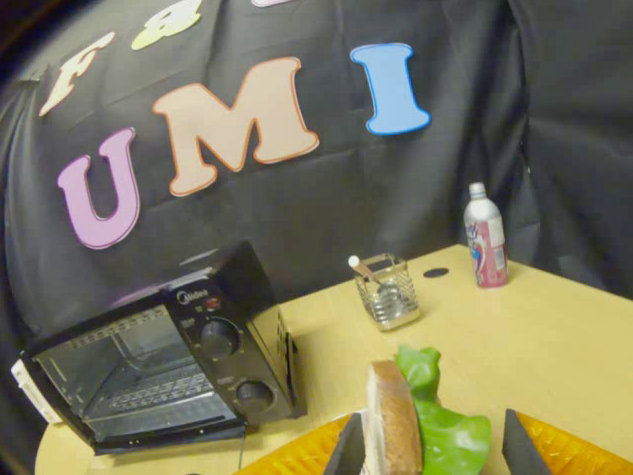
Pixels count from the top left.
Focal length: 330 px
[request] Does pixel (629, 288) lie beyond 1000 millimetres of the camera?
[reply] no
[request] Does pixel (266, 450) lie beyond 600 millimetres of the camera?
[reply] no
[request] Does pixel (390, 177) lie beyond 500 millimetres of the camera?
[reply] yes
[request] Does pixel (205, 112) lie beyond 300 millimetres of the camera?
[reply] yes
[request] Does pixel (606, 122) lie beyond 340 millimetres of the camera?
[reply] yes
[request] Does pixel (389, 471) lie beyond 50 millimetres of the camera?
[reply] yes
